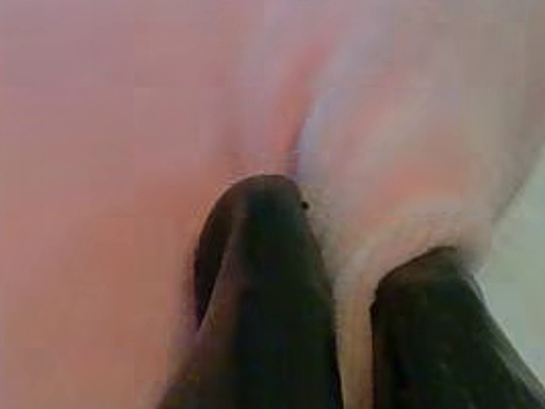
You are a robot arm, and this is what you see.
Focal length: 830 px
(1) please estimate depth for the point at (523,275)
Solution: 36.8 centimetres
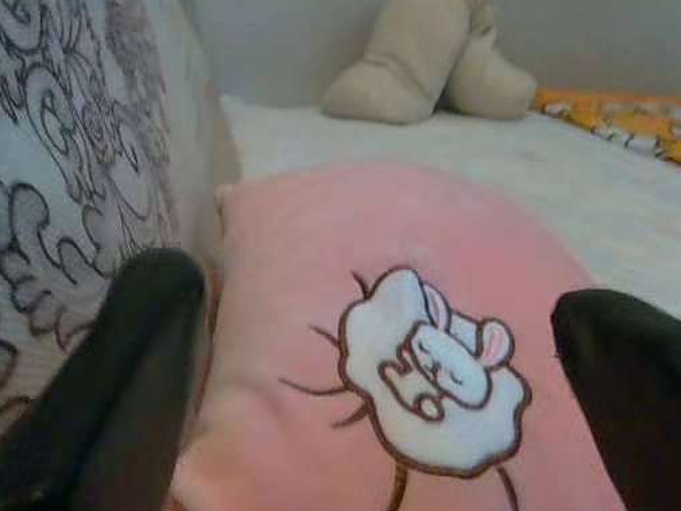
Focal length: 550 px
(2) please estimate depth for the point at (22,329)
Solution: 11.7 centimetres
